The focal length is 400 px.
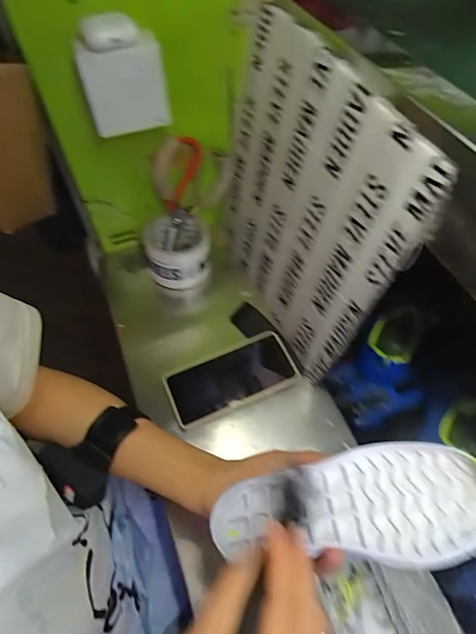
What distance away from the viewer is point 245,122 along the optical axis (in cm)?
52.7

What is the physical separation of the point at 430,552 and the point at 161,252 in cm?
46.8

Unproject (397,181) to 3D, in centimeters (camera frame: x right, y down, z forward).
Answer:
(12.7, -10.8, 31.5)

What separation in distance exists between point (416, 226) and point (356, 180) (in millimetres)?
78

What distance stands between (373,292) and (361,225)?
6.4cm

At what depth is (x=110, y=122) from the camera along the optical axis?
0.455 m

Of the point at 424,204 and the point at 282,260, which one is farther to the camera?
the point at 282,260

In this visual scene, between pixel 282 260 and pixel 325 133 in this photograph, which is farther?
pixel 282 260

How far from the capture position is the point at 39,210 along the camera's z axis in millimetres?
553

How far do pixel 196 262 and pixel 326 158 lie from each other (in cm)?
25.9

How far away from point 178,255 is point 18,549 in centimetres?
40.5

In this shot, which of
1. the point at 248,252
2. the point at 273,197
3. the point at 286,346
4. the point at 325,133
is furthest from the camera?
the point at 248,252

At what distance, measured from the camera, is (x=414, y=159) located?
0.299 metres

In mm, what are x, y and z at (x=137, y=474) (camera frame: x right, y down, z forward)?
(-99, 155, 391)

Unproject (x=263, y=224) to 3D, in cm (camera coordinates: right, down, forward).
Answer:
(3.6, -13.0, 55.4)

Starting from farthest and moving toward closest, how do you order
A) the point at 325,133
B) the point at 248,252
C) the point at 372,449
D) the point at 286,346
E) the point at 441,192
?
the point at 248,252 → the point at 286,346 → the point at 325,133 → the point at 372,449 → the point at 441,192

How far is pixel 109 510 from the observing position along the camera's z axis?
475mm

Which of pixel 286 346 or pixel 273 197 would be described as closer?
pixel 273 197

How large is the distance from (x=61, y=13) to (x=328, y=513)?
0.521 m

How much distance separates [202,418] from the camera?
497 millimetres

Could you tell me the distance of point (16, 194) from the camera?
507 mm

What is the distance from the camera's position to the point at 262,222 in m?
0.554

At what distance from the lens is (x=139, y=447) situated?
0.394 metres
